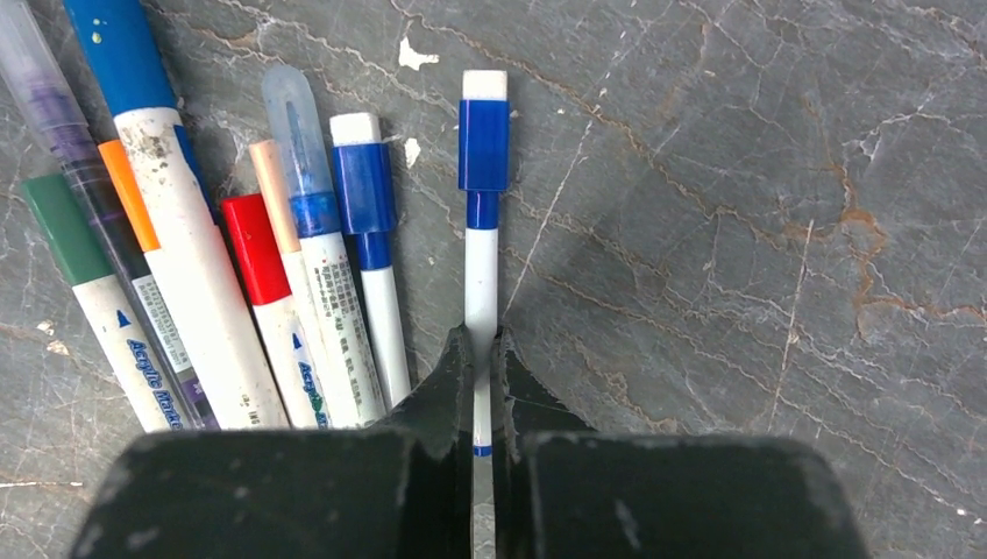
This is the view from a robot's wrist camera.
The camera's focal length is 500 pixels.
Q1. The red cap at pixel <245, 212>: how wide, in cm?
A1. Just about 1.1 cm.

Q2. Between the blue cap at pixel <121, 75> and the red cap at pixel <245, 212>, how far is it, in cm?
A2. I get 4.3 cm.

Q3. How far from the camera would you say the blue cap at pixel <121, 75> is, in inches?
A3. Maybe 4.9 in.

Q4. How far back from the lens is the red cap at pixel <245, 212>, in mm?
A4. About 137 mm.

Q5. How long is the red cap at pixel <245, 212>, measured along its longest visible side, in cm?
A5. 3.0 cm end to end.

